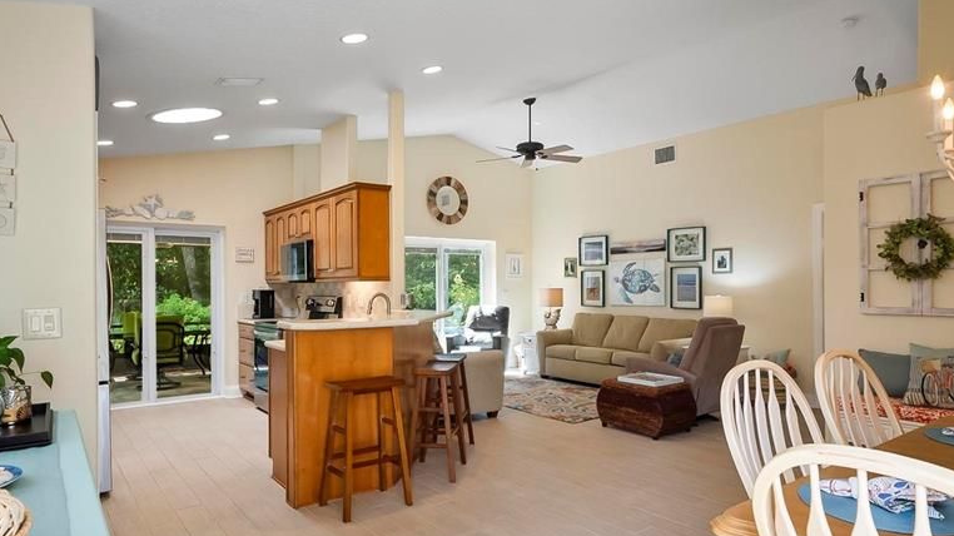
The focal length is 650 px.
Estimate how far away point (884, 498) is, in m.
1.463
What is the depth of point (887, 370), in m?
3.877
